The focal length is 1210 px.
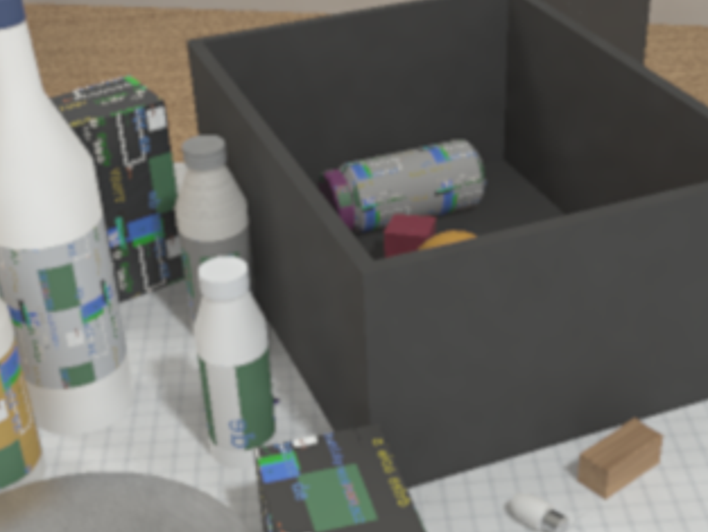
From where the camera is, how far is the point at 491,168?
1.149 metres

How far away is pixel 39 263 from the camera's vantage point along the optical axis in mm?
768

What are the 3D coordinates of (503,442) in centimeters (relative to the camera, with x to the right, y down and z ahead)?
(9.8, 11.6, 78.8)

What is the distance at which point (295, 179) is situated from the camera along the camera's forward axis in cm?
78.3

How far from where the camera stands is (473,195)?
1.056m

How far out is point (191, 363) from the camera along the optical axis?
90.7 cm

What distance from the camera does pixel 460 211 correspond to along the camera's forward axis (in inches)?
42.56

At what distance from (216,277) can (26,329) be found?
0.486ft

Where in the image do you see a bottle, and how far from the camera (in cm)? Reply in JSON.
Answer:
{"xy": [46, 234], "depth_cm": 75.8}

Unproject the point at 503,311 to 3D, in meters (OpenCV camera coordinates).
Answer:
(0.091, 0.027, 0.733)

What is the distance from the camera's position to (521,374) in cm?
76.5

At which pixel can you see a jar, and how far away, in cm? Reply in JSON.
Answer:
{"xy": [406, 184], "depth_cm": 103.0}

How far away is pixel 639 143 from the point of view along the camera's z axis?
92.8 cm
